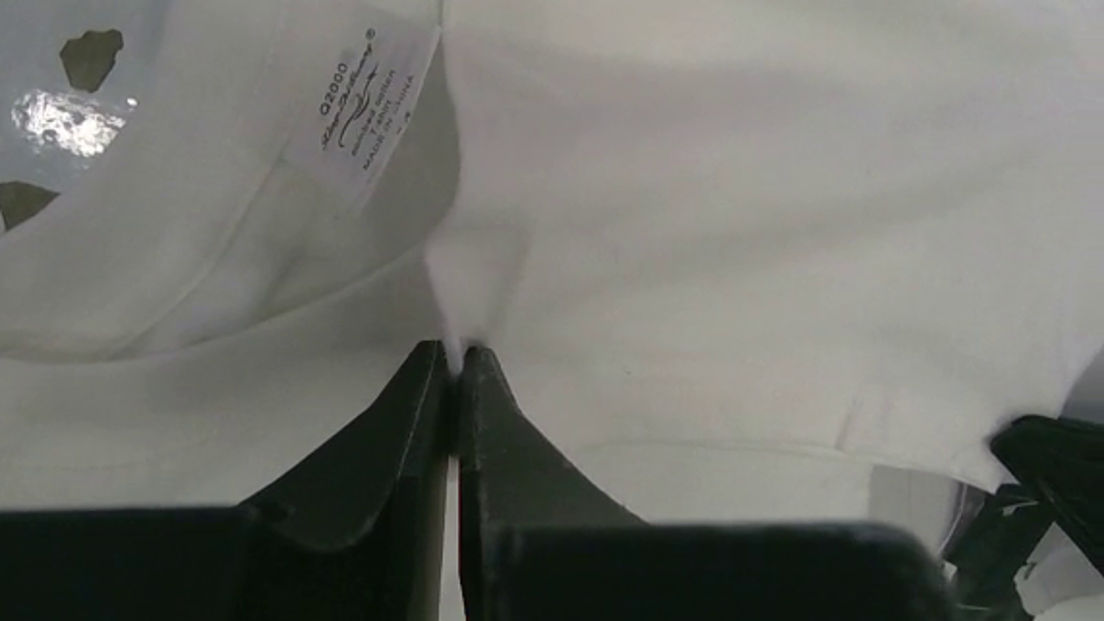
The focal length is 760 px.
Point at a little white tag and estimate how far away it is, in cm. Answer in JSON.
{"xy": [362, 113], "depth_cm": 13.4}
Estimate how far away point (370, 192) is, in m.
0.144
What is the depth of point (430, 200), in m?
0.149
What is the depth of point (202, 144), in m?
0.139
